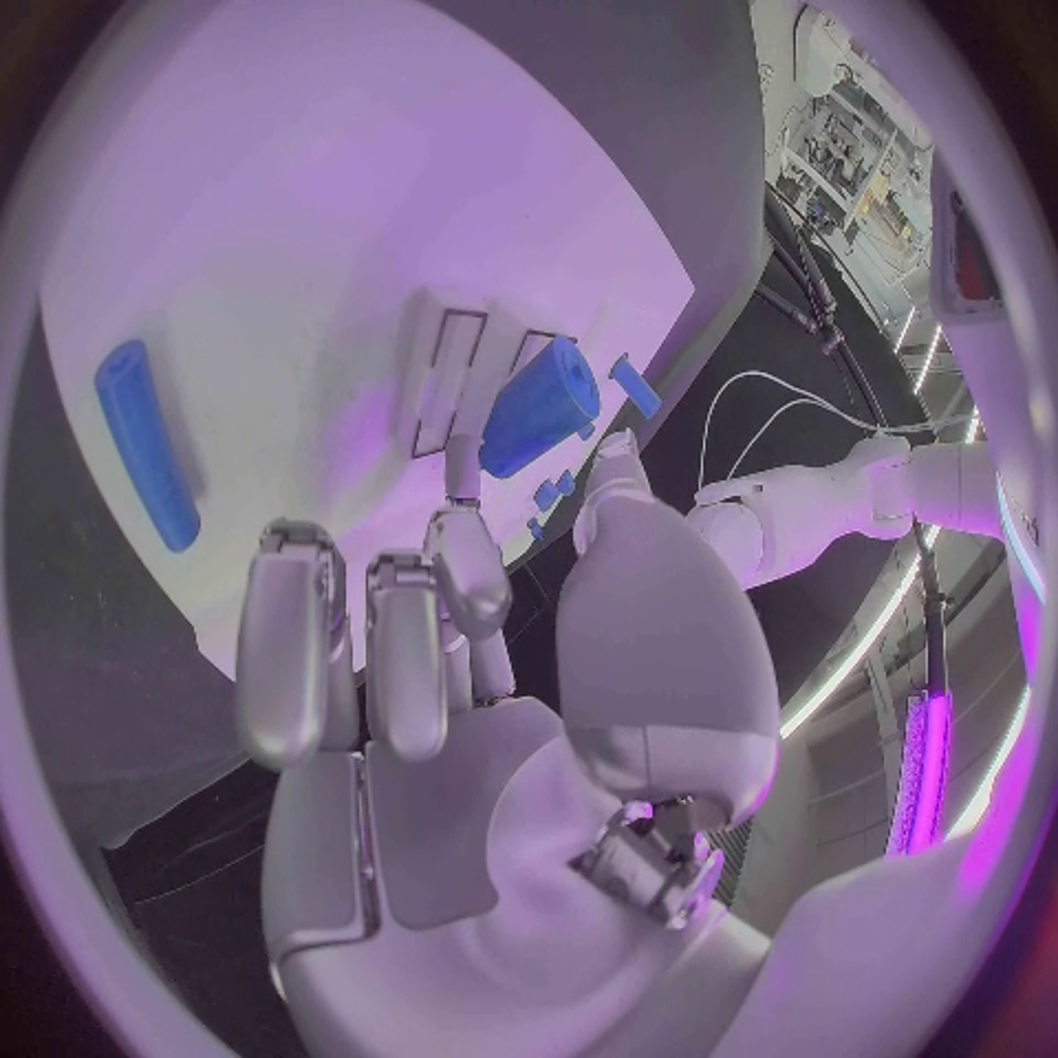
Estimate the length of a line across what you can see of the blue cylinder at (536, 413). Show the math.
Real size: about 2.9 cm
Opposite edges: (509, 386), (562, 439)
Size in pixels = sqrt((562 - 509)^2 + (439 - 386)^2) = 75 px
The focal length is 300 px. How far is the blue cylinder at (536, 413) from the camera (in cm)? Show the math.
Depth = focal length * real size / size in pixels = 300 * 2.9 / 75 = 11.6 cm
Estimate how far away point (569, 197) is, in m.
0.089
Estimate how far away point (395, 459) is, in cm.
13.0
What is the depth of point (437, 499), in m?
0.180
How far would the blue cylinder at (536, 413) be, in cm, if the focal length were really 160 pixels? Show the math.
Depth = focal length * real size / size in pixels = 160 * 2.9 / 75 = 6.2 cm
